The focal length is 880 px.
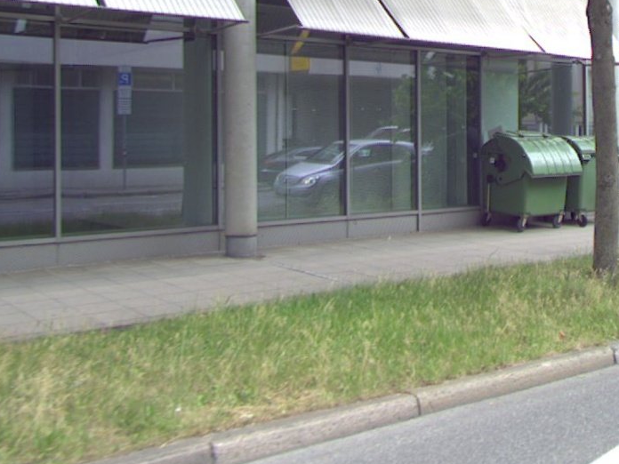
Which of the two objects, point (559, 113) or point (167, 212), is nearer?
point (167, 212)

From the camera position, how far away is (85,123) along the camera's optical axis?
1509cm

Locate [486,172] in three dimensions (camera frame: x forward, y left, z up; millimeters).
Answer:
(13993, -2858, 916)

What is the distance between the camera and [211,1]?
983 centimetres

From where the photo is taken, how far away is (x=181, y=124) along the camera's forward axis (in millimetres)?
12173

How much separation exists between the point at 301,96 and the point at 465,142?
3261mm

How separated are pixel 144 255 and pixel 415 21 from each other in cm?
454

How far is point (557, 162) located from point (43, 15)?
7.71 meters

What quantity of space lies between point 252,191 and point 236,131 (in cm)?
74

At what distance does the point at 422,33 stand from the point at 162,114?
3.89 m

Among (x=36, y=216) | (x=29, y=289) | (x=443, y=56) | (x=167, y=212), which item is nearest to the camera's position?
(x=29, y=289)

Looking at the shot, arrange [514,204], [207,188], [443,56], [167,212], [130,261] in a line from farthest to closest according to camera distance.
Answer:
1. [443,56]
2. [514,204]
3. [167,212]
4. [207,188]
5. [130,261]

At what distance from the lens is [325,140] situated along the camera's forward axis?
12.8 meters

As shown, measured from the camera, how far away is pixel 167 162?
12.7 metres

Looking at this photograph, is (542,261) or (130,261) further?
(130,261)

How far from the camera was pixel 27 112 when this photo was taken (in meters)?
17.5

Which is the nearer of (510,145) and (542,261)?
(542,261)

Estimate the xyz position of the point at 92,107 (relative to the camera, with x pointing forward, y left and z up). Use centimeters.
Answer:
(1480, 353, 199)

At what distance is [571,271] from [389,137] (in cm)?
520

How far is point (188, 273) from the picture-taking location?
385 inches

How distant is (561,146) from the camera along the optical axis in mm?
13616

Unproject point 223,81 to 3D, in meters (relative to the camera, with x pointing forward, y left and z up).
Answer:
(10.98, 1.05, 1.80)

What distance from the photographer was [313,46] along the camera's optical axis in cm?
1324
